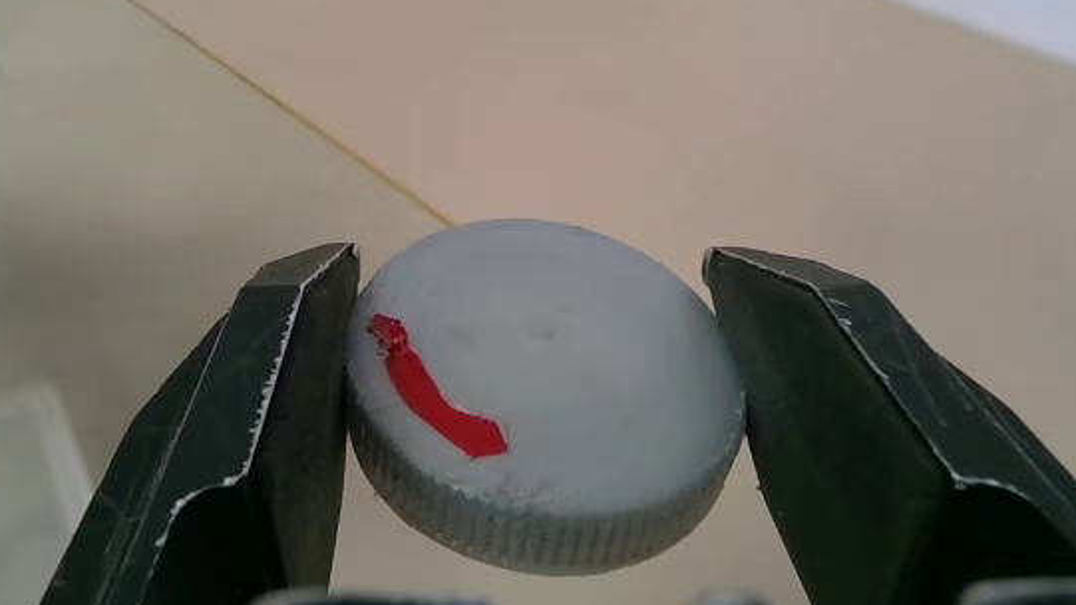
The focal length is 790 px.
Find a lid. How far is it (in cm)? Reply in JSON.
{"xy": [543, 391], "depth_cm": 8.3}
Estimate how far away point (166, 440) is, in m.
0.06
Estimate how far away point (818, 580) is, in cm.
7.2
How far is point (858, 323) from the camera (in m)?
0.07
